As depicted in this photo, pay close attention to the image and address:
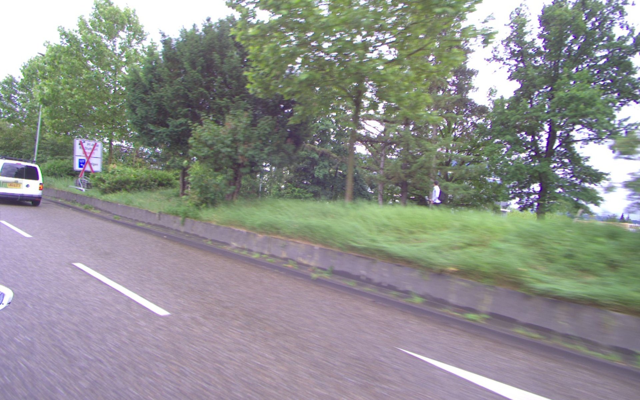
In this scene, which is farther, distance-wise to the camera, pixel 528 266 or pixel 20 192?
pixel 20 192

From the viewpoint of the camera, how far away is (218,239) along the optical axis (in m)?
9.61

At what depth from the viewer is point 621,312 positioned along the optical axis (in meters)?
4.46

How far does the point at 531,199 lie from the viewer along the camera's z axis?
96.5ft

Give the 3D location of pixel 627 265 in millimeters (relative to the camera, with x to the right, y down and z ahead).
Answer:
(4893, 871, 5260)

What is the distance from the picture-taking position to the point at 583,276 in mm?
5103

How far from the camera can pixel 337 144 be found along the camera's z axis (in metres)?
31.2

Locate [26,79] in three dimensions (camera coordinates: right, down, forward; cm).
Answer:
(-2056, -870, 2293)

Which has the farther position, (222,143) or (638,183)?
(222,143)

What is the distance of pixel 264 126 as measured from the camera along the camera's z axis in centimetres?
1043

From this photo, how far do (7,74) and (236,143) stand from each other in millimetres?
26218

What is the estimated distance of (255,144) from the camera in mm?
10256

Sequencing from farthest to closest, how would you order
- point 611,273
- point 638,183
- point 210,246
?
point 210,246
point 638,183
point 611,273

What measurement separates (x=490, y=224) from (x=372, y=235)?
2430mm

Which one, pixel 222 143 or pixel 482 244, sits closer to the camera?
pixel 482 244

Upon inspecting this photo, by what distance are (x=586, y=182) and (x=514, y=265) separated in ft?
99.7

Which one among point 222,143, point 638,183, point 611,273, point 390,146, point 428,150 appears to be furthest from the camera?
point 390,146

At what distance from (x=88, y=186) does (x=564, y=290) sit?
20.1 metres

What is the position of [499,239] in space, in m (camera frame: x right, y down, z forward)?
(3.48, 0.57, 6.44)

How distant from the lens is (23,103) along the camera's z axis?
925 inches

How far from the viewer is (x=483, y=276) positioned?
17.9 feet

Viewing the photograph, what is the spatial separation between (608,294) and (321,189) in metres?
26.3

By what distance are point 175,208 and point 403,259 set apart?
8277 mm
